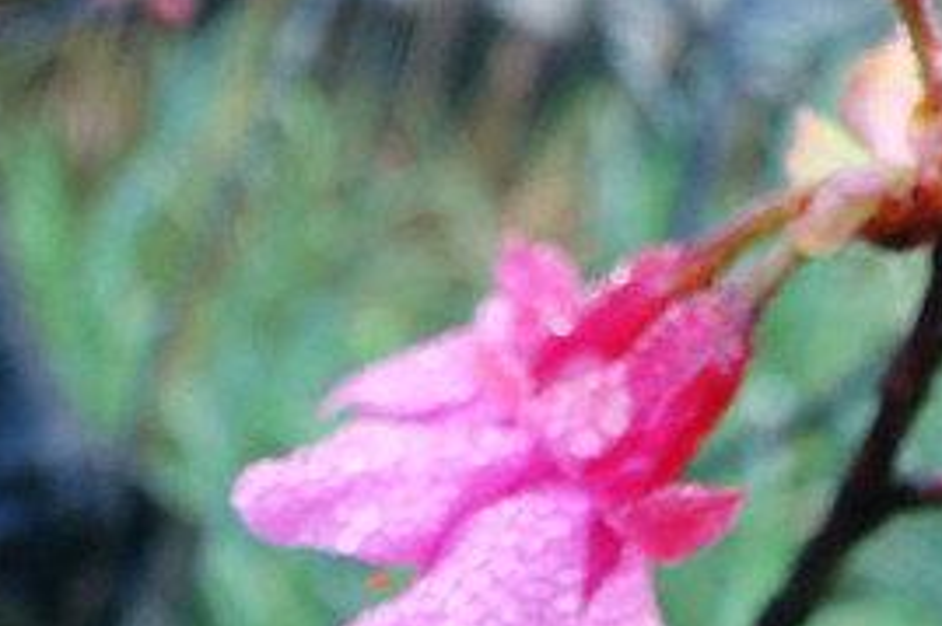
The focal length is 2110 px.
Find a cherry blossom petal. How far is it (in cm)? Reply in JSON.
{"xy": [383, 487], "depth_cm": 8.5}
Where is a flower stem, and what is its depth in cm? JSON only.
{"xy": [922, 33], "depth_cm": 8.5}
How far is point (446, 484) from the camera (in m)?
0.085
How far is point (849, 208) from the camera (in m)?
0.083
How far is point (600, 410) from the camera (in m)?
0.085
